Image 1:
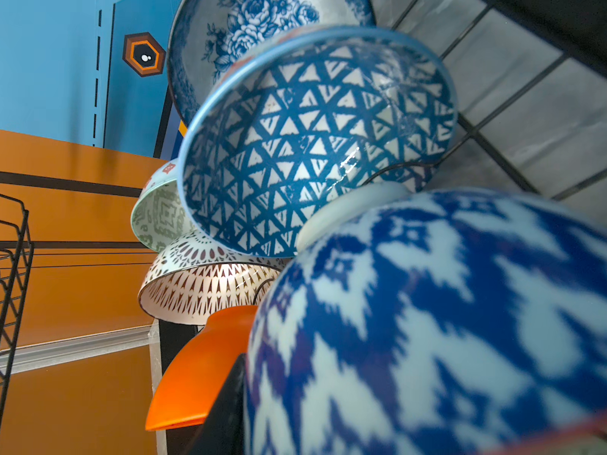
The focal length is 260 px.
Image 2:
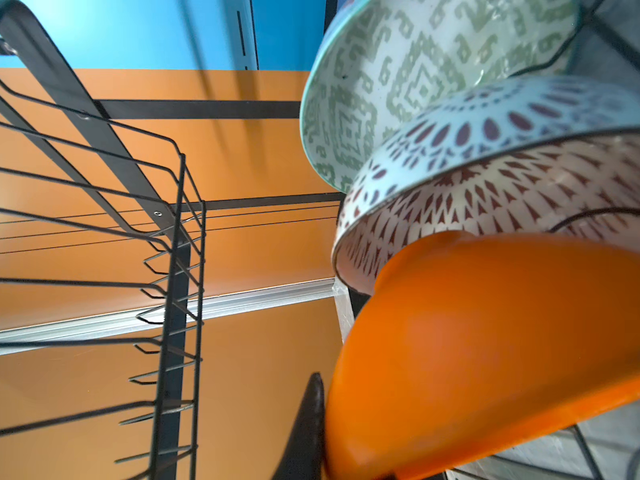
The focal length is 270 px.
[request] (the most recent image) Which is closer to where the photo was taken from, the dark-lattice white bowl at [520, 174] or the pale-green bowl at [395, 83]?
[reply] The dark-lattice white bowl.
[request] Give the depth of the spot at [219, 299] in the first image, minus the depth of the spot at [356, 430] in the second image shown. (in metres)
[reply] 0.172 m.
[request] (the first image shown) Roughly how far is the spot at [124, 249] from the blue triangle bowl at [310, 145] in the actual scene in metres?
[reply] 0.506 m.
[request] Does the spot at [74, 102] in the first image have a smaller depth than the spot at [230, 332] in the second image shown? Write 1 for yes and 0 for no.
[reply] 1
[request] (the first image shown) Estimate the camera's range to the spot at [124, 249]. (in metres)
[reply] 0.487 m.
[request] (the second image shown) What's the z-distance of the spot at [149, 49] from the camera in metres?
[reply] 0.243 m.
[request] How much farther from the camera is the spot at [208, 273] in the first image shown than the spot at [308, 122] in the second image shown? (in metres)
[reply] 0.109 m.
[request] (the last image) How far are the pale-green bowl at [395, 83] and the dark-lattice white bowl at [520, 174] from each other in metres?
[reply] 0.085 m.
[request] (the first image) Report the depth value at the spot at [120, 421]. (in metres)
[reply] 0.629 m.
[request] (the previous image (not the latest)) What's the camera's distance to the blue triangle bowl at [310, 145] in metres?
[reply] 0.149 m.
